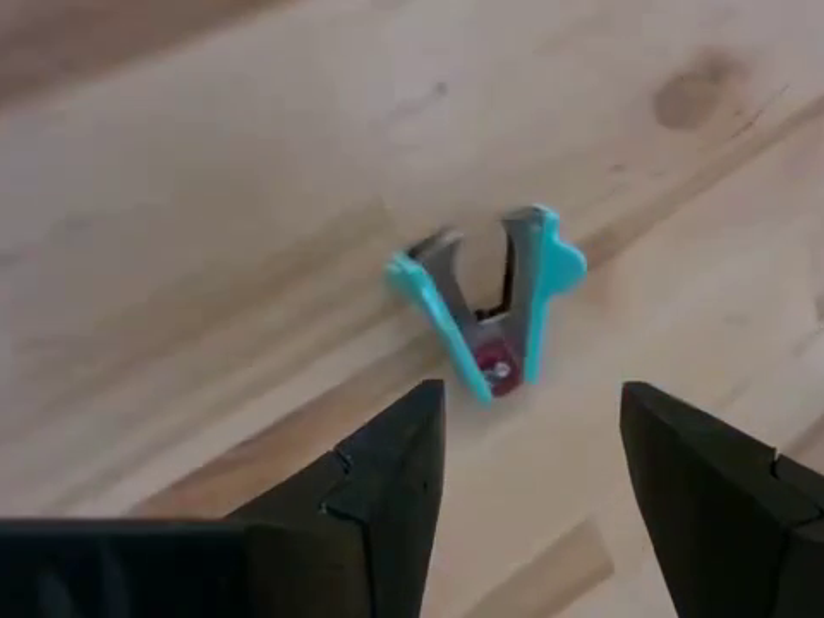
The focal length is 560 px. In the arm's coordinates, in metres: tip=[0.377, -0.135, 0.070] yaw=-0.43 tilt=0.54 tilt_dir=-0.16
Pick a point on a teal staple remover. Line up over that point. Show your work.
Teal staple remover: pixel (500, 345)
Where the gripper would land: (400, 336)
Offset right in the picture ≈ 0.027 m
Offset up in the picture ≈ -0.004 m
Picture right, in the arm's axes = (cos(yaw), sin(yaw)) = (cos(-0.43), sin(-0.43)) = (0.909, -0.417)
Picture up, in the arm's axes = (-sin(yaw), cos(yaw)) = (0.417, 0.909)
Move = offset right * picture right + offset up * picture up = 0.027 * (0.909, -0.417) + (-0.004) * (0.417, 0.909) = (0.023, -0.015) m
Goal = tip + move = (0.377, -0.135) + (0.023, -0.015) = (0.400, -0.150) m
Length of the move = sqrt(0.023^2 + (-0.015)^2) = 0.027 m
Already lined up (within 0.02 m)? 0.027 >= 0.02, so no
